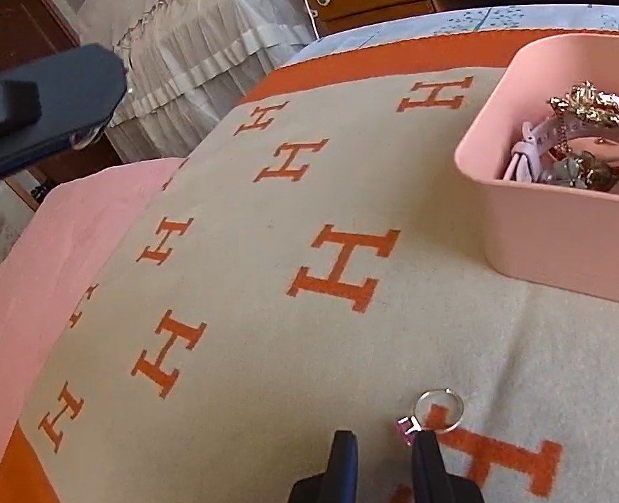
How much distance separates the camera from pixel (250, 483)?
It's about 14.1 cm away.
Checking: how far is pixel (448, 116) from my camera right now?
That's 23.8 cm.
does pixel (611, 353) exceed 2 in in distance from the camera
yep
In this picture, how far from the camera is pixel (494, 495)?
It's about 9.7 cm away.
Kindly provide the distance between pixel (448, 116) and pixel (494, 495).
20.9 cm
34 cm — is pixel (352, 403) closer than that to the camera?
yep
